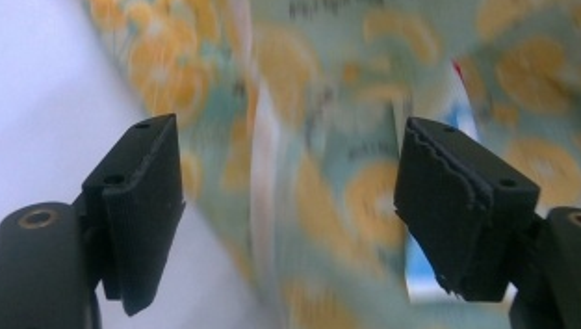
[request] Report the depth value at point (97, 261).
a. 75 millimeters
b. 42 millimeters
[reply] a. 75 millimeters
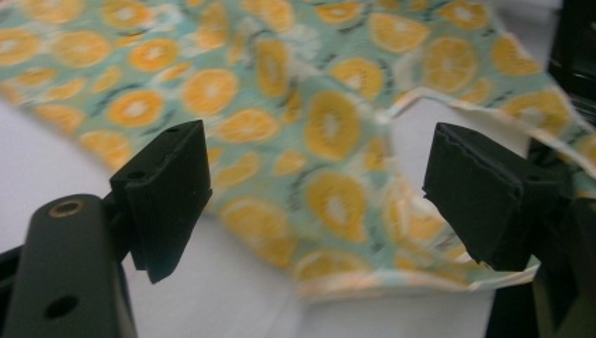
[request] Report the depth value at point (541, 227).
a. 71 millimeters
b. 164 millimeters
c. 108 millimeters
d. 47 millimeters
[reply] a. 71 millimeters
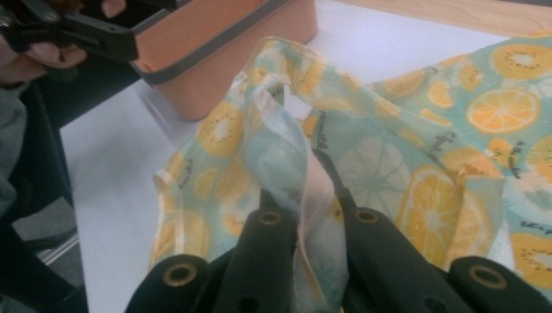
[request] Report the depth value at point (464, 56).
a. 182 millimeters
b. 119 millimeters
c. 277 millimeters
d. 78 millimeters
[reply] c. 277 millimeters
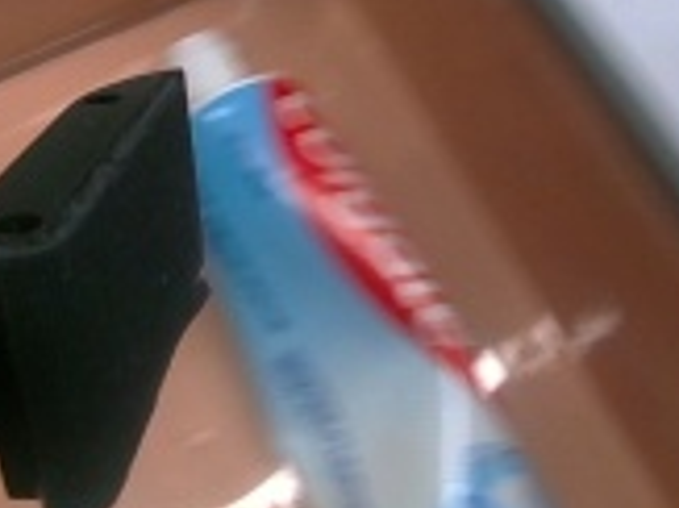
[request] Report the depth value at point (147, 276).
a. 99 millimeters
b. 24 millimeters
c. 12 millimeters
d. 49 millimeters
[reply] a. 99 millimeters
